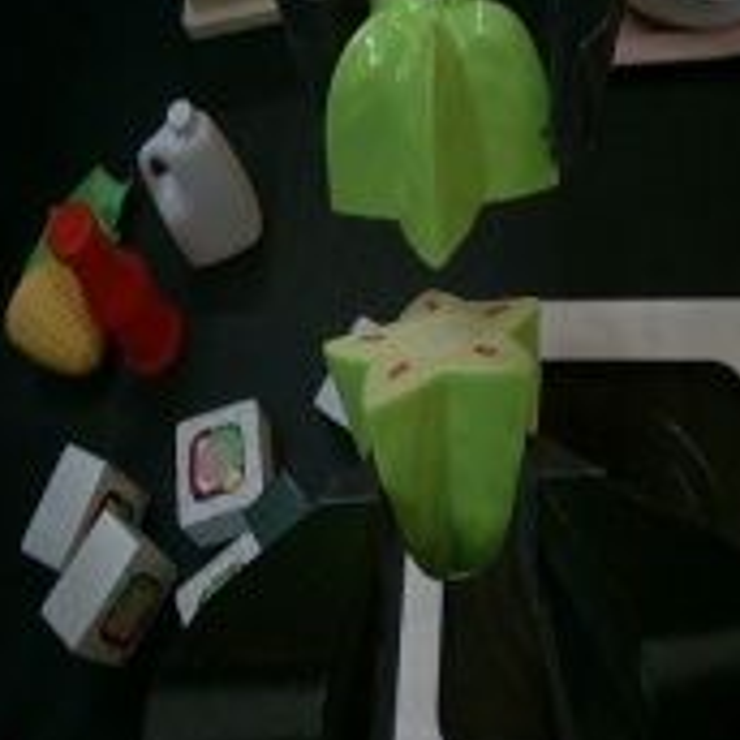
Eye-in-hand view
What is the depth separation between pixel (178, 707) and pixel (221, 191), the farther of the two in centimeters? Answer: 24.5 cm
distance camera pixel (552, 208)
(in centimeters) Answer: 31.2 cm
Depth of pixel (724, 354) from the viewer in centimeters? Answer: 24.3 cm
